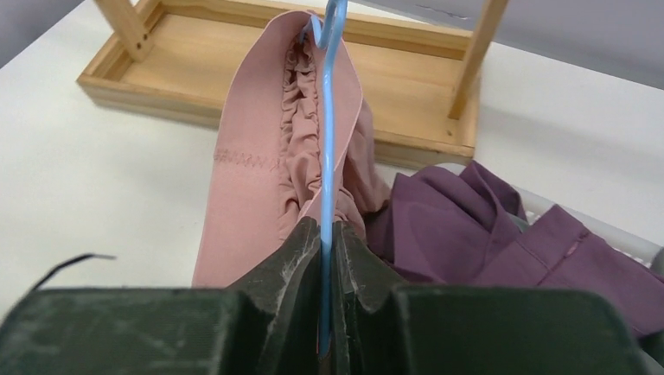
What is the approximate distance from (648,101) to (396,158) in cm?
41.6

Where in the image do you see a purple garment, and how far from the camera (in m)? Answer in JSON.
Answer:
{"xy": [487, 226], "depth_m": 0.348}

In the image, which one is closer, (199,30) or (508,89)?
(508,89)

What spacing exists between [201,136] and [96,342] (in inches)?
21.63

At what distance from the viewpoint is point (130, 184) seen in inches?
20.04

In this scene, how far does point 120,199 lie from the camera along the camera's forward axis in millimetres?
499

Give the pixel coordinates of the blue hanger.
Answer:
[327,149]

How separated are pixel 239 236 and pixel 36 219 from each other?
0.440 m

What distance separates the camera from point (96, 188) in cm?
50.7

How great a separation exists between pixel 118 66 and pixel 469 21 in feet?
1.964

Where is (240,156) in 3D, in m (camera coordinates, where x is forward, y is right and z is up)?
(0.228, -0.056, 0.019)

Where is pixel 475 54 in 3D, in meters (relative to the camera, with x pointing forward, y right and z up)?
(0.440, 0.172, 0.159)

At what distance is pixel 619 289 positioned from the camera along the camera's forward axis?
264 mm

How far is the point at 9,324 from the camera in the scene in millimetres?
32

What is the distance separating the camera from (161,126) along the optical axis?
554 millimetres

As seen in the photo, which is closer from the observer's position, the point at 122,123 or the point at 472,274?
the point at 472,274

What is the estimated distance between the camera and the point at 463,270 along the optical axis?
1.066 ft

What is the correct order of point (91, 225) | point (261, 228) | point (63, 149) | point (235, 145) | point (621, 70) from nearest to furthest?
point (261, 228) < point (235, 145) < point (91, 225) < point (63, 149) < point (621, 70)

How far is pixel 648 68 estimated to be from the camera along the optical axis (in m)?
0.586
